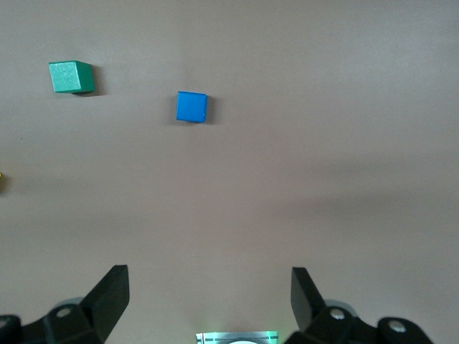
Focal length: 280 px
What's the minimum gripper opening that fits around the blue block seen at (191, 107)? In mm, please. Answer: Around 56 millimeters
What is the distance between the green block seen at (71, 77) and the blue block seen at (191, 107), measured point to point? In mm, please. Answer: Around 211 millimeters
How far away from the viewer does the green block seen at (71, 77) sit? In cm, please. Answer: Around 47.1 centimeters
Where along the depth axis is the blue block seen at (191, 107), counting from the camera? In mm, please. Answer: Around 484 millimeters
